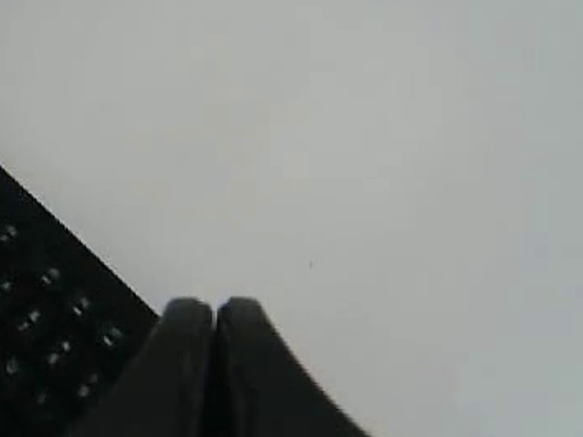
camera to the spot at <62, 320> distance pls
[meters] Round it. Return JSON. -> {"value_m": 0.33}
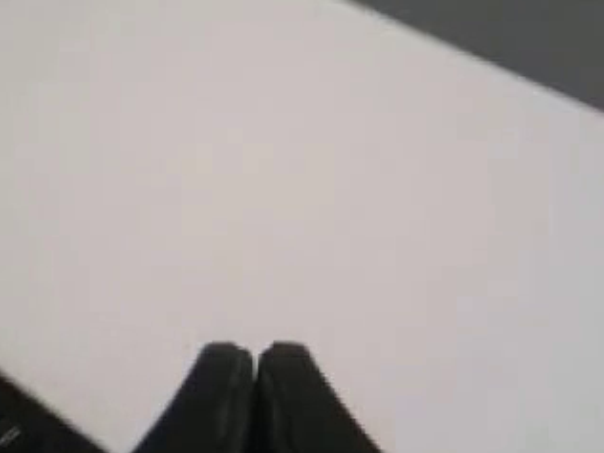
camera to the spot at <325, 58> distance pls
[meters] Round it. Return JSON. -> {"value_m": 0.60}
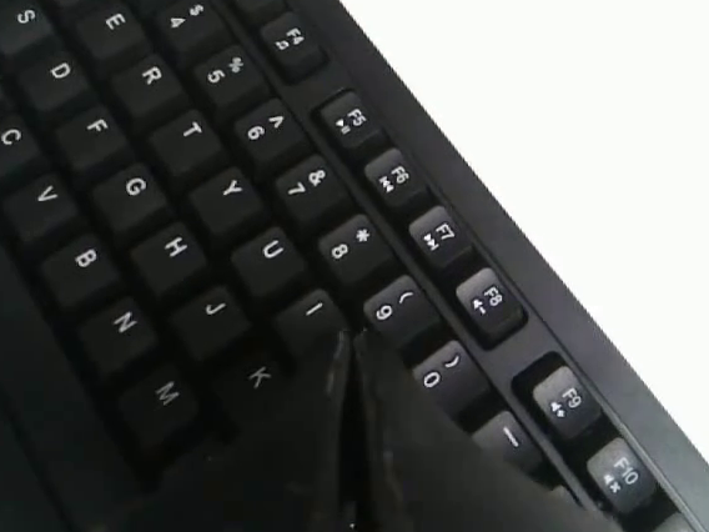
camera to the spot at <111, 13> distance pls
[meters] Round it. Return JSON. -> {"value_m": 0.16}
